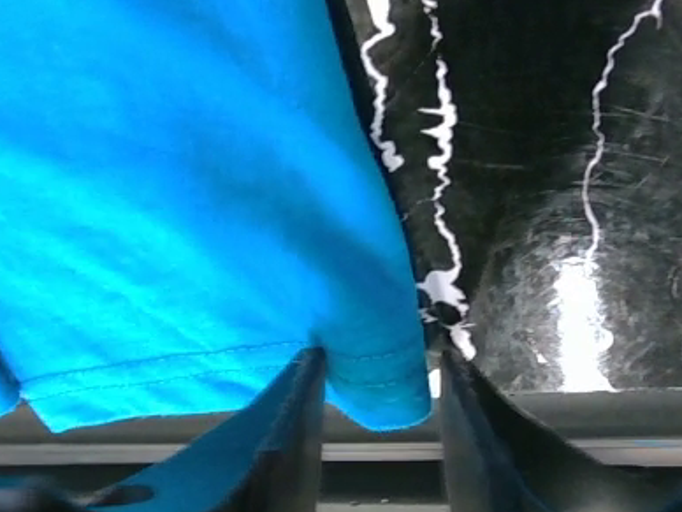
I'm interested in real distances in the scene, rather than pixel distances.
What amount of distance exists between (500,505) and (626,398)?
0.337 ft

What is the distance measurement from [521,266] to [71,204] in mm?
88

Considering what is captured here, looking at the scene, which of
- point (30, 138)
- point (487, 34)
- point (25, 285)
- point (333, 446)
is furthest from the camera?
point (333, 446)

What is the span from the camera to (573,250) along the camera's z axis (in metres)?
0.13

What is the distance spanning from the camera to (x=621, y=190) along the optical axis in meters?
0.12

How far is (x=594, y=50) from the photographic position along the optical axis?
4.13 inches

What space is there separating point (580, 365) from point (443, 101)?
68mm

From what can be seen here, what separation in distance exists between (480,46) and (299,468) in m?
0.07

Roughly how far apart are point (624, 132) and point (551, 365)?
57 mm

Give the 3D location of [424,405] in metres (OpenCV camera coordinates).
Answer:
(0.019, 0.033, 0.152)

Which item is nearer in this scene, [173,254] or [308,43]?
[308,43]

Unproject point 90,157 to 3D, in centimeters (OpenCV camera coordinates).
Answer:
(-4.5, -1.8, 12.8)

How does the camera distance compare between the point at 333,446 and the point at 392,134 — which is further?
the point at 333,446

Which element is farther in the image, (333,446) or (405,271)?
(333,446)

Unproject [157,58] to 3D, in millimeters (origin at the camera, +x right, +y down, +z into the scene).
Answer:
(-30, -32, 115)

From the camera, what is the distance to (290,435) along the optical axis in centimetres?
9.6

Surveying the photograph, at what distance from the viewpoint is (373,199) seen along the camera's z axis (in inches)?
4.89

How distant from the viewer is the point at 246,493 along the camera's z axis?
0.07m

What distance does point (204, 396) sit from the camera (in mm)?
162

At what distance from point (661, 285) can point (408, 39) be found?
6.8cm

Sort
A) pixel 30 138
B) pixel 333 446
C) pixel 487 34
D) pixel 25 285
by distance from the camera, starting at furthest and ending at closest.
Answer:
pixel 333 446 > pixel 25 285 > pixel 30 138 > pixel 487 34

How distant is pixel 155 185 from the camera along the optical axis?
0.13 metres

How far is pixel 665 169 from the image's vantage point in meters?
0.11
